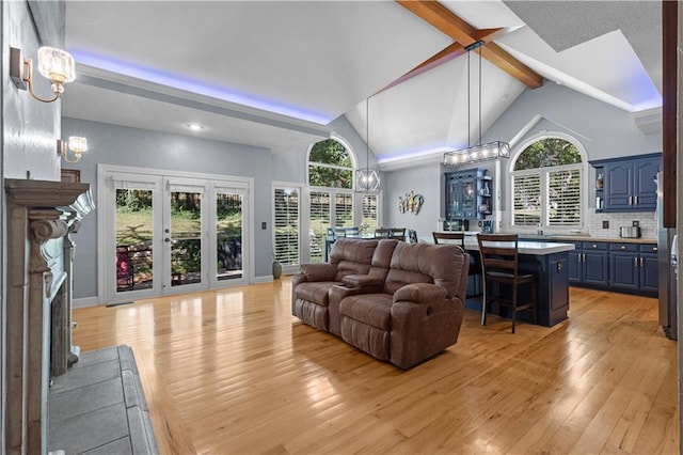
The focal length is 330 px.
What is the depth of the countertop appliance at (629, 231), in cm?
571.9
